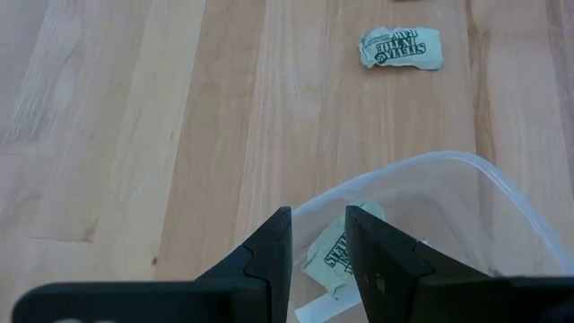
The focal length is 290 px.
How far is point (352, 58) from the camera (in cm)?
19.8
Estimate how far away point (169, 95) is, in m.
0.21
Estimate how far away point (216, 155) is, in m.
0.19
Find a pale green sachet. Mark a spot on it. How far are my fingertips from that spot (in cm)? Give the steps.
Where the fingertips would meet: at (316, 215), depth ≈ 11.0 cm
Pale green sachet: at (401, 46), depth ≈ 18.8 cm
Forward = object depth - fingertip depth = 18.8 - 11.0 = 7.8 cm
Right of the fingertips ≈ 6.3 cm
Down from the fingertips ≈ -9.6 cm
Distance = √(forward² + right² + down²) = √(7.8² + 6.3² + (-9.6)²) = 13.9 cm
